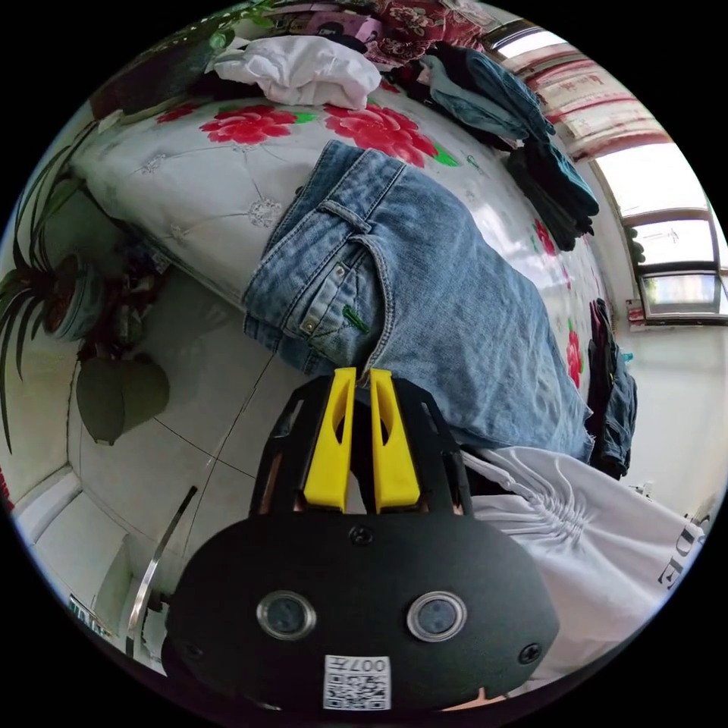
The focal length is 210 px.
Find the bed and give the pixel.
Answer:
(191, 182)

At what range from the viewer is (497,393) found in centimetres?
28.5

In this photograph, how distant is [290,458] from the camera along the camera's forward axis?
7.1cm

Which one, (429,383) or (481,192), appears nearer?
(429,383)

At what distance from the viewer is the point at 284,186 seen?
0.587ft

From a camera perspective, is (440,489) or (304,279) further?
(304,279)

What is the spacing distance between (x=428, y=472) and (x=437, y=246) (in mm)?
234

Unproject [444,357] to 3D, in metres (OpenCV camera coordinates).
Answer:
(0.089, -0.015, 0.238)

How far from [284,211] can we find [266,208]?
0.02 metres

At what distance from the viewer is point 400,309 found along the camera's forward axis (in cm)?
20.4

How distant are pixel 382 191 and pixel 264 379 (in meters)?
0.99

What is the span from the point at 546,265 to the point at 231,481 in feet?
5.32

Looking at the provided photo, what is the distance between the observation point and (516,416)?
1.024ft

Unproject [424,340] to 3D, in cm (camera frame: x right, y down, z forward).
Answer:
(6.0, -3.2, 22.3)

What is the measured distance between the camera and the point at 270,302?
0.18m

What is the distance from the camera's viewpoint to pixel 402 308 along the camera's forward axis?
20.4cm

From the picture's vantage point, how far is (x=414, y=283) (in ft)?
0.68

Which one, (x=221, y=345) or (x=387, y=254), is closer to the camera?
(x=387, y=254)
